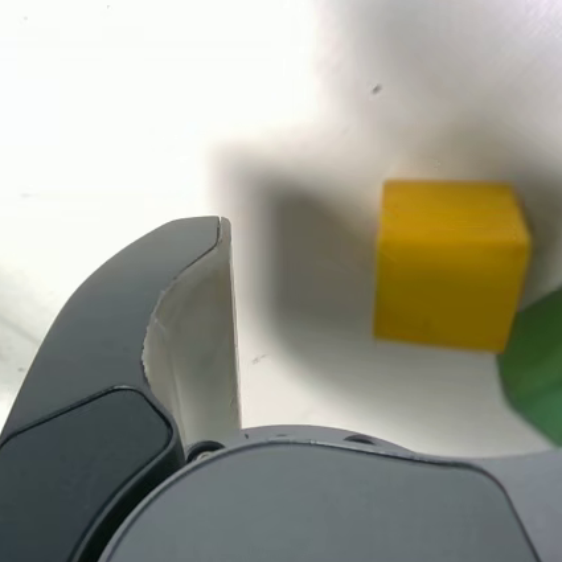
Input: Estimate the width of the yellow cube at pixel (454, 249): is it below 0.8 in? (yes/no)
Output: no
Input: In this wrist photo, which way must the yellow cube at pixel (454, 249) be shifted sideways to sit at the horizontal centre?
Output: left
